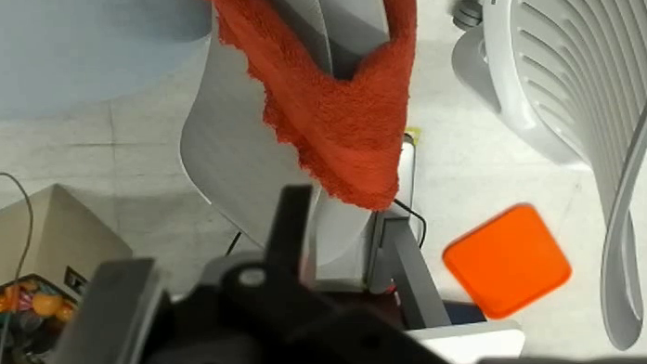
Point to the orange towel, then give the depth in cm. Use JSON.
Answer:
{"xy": [345, 123], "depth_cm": 50.2}

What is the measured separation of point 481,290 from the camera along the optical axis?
201.2cm

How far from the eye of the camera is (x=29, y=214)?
1.497 meters

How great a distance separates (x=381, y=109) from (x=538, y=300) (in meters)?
1.822

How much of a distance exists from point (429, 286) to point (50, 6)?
1.103 meters

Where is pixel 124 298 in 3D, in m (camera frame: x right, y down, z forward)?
(-0.029, 0.017, 0.106)

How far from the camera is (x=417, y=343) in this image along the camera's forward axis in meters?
0.089

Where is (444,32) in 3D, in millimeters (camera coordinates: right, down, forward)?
(271, -335, 1493)

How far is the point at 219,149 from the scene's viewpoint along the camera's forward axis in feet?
2.398

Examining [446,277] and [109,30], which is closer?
[109,30]

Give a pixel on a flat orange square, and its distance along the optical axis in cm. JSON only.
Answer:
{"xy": [508, 262], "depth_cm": 196.6}

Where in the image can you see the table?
(471, 345)

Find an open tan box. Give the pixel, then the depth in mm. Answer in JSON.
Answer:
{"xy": [58, 226], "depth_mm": 1498}

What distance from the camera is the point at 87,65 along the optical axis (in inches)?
35.73

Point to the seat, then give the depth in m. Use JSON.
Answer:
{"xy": [85, 8], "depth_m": 0.864}

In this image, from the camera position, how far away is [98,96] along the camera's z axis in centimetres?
93.9

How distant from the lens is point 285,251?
126 millimetres

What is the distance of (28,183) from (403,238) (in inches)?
35.38

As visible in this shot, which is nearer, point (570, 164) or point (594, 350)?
point (570, 164)

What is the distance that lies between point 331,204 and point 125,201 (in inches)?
44.68

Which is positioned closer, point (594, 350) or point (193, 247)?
point (193, 247)

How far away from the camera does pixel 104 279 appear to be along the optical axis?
109 mm
